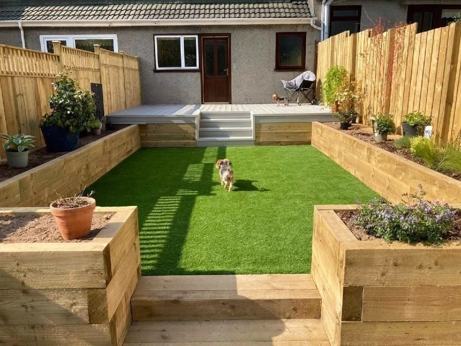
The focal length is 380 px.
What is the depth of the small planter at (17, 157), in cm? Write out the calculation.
Edge pixels: (5, 152), (29, 152)
Real size ≈ 27.8 cm
Size in the image = 29 − 5 = 24 px
Distance from the camera = focal length × real size / size in the image = 380 × 27.8 / 24 = 440.2 cm
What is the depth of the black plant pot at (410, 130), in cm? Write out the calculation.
Edge pixels: (402, 129), (417, 129)
Real size ≈ 22.1 cm
Size in the image = 417 − 402 = 15 px
Distance from the camera = focal length × real size / size in the image = 380 × 22.1 / 15 = 559.9 cm
